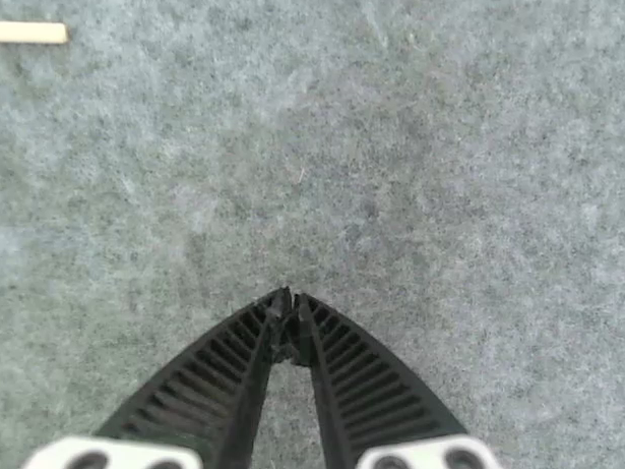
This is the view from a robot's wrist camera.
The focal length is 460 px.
Q1. Compute the norm of the vector from the surface at column 70, row 375 to the surface at column 574, row 346.
(1) 46 centimeters
(2) 11 centimeters
(3) 28 centimeters
(4) 17 centimeters
A1. (4) 17 centimeters

Q2. Seen from the camera, which is farther off, the surface at column 70, row 375 or the surface at column 574, row 346?
(1) the surface at column 70, row 375
(2) the surface at column 574, row 346
A2. (2) the surface at column 574, row 346

Q3. Find the depth of the surface at column 187, row 251.
(1) 7 centimeters
(2) 31 centimeters
(3) 15 centimeters
A3. (3) 15 centimeters

Q4. Tell me the distance from the viewpoint to the surface at column 519, row 403.
(1) 9 centimeters
(2) 31 centimeters
(3) 16 centimeters
(4) 4 centimeters
A4. (3) 16 centimeters

Q5. what depth is the surface at column 35, row 200 at
(1) 14 centimeters
(2) 7 centimeters
A5. (1) 14 centimeters

Q6. From the surface at column 519, row 403, how far is the surface at column 260, row 98?
(1) 14 centimeters
(2) 7 centimeters
(3) 60 centimeters
(4) 29 centimeters
A6. (1) 14 centimeters

Q7. how far away is the surface at column 260, row 98 from the camera in this shot
(1) 8 centimeters
(2) 16 centimeters
A7. (2) 16 centimeters

